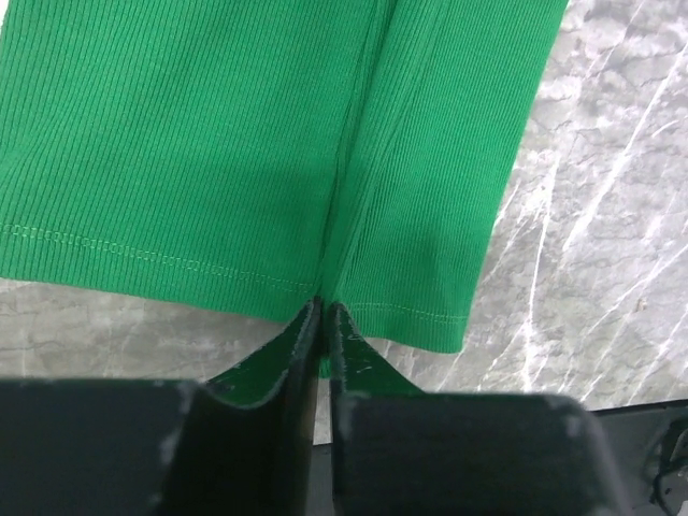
Question: In this wrist-cam shot, is the green cloth @ (x=244, y=156) right of the fingers? Write 1 for yes and 0 for no.
Answer: 0

